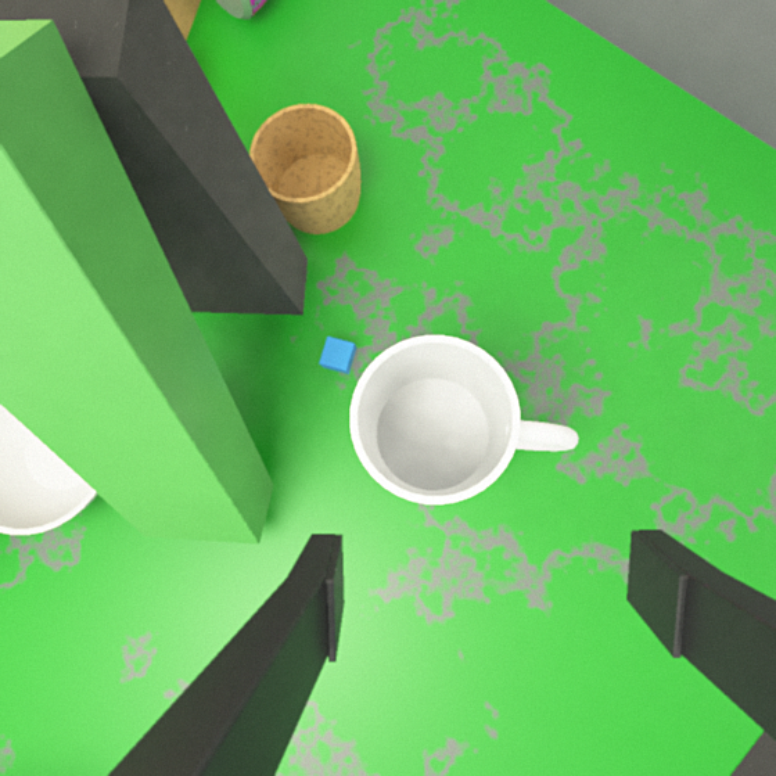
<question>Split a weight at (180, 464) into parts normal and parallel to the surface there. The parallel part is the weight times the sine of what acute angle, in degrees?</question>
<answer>62°</answer>
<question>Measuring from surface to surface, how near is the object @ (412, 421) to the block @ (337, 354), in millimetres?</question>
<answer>29 millimetres</answer>
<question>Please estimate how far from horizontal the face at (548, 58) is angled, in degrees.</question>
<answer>0°</answer>
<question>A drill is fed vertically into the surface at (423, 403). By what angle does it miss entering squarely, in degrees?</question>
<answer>0°</answer>
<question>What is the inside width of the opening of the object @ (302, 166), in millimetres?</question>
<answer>61 millimetres</answer>
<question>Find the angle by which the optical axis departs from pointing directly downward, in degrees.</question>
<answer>11°</answer>
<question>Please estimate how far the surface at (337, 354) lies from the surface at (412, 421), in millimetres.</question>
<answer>66 millimetres</answer>
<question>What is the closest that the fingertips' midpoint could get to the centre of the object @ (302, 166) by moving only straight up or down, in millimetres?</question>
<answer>233 millimetres</answer>
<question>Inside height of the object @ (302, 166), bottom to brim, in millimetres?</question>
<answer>43 millimetres</answer>
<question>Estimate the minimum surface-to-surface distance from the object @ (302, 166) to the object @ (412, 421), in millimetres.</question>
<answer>115 millimetres</answer>
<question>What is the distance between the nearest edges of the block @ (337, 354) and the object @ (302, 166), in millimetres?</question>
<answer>76 millimetres</answer>
